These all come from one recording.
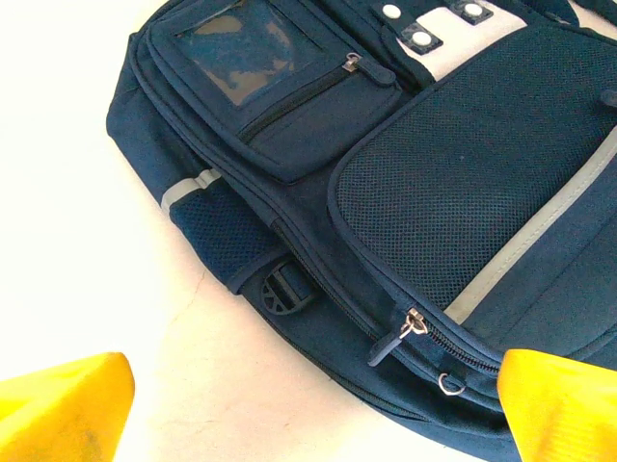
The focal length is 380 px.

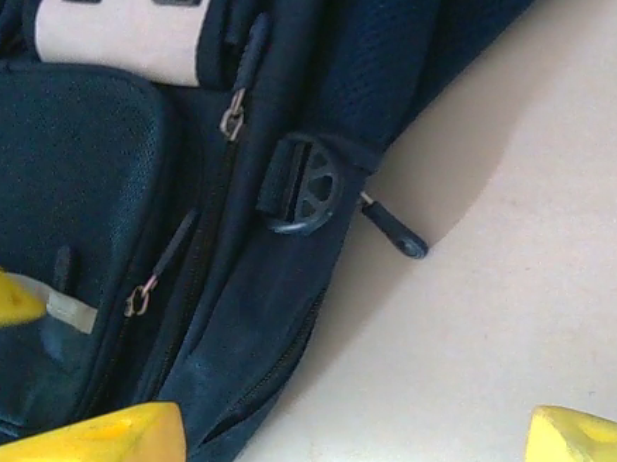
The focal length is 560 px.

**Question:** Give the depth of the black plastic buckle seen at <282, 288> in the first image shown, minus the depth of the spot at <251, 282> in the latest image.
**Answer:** 0.049 meters

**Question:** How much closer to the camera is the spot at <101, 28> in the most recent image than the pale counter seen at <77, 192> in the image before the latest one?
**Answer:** 0.060 meters

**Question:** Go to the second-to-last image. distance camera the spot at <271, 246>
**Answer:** roughly 0.250 meters

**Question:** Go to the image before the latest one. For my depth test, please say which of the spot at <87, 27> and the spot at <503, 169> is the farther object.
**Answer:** the spot at <87, 27>

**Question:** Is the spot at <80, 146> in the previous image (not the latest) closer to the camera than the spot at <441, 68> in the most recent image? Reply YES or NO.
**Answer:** NO

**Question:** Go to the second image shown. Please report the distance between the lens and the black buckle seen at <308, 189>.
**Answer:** roughly 0.174 meters

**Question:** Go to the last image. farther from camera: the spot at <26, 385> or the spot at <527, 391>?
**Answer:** the spot at <26, 385>

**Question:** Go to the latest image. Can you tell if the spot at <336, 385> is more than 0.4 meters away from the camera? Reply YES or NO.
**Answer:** NO

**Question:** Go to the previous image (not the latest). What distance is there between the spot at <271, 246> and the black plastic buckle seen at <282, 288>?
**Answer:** roughly 0.029 meters

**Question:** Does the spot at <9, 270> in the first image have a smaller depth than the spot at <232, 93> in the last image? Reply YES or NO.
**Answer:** NO

